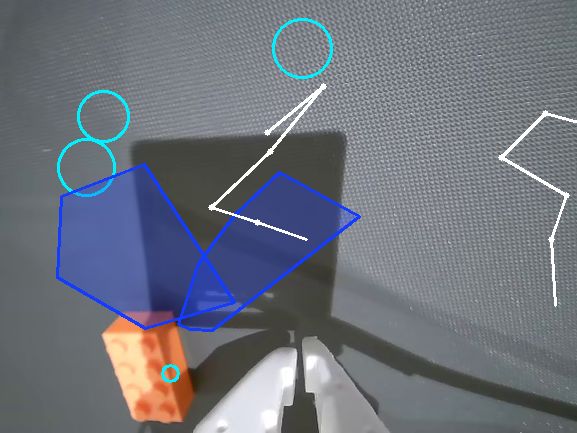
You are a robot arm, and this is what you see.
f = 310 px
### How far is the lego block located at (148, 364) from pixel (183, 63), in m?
0.085 m

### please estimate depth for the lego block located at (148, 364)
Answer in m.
0.096 m

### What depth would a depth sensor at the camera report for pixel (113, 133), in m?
0.088 m

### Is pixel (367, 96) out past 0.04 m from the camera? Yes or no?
yes

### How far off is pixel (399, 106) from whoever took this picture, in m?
0.071 m

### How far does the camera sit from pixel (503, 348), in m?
0.084 m

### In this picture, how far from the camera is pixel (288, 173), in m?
0.082 m

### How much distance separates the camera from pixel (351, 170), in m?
0.078 m

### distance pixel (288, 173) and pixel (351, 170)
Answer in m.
0.016 m

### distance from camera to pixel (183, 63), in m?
0.078 m

